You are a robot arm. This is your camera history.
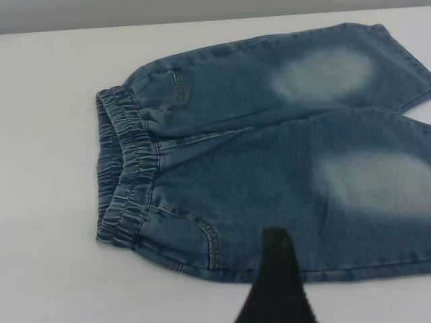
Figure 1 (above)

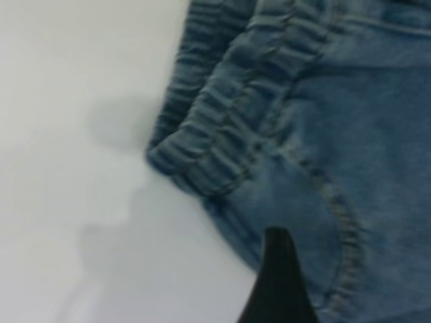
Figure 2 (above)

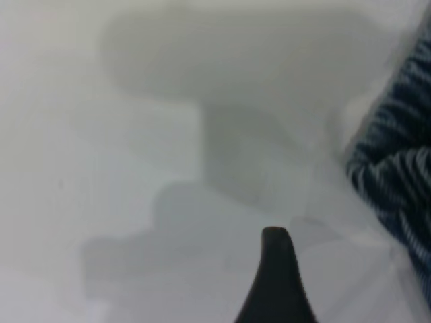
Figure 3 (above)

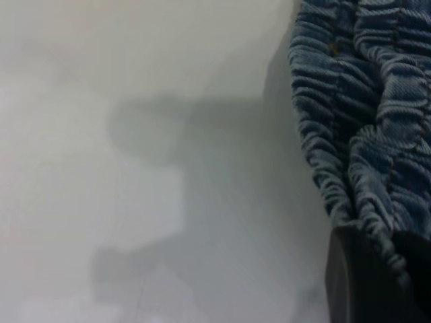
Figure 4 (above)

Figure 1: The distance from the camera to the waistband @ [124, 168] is 50 cm.
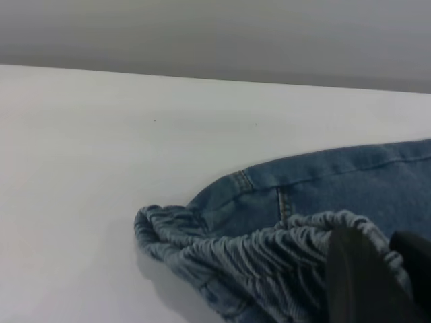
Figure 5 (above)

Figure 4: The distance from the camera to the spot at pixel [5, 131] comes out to 19 cm.
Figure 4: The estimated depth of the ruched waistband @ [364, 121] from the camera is 18 cm.
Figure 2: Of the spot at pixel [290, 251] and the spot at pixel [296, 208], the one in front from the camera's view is the spot at pixel [290, 251].
